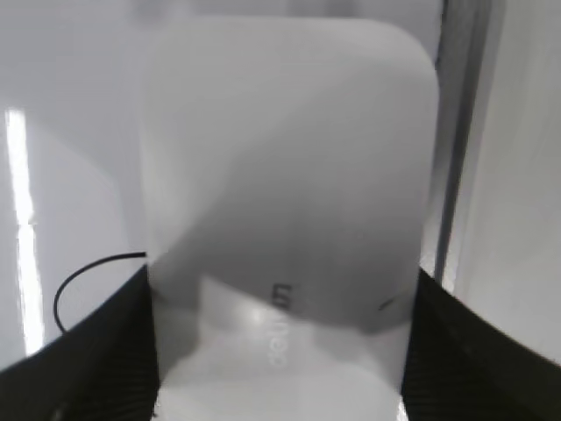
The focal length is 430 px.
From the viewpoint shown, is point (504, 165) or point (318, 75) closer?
point (318, 75)

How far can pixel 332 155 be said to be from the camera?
0.289 ft

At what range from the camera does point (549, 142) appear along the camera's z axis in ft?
0.492

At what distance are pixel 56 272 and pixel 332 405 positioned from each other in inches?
4.71

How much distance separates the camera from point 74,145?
0.154 m

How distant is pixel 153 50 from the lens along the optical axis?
145mm

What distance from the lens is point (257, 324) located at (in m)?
0.098

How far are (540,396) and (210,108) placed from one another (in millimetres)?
74

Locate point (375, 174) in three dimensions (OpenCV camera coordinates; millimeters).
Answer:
(20, -4, 90)

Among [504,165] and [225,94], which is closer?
[225,94]

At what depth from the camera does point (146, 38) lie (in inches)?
5.66

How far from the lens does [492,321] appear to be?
170 millimetres

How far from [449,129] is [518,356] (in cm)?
9.1

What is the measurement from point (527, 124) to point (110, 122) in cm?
14.4

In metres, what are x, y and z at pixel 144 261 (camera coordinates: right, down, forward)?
(-0.053, 0.026, 0.165)

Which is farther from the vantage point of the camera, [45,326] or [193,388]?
[45,326]

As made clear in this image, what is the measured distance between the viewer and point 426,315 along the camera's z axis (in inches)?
3.64

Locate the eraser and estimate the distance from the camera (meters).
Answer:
(289, 175), 0.089 meters
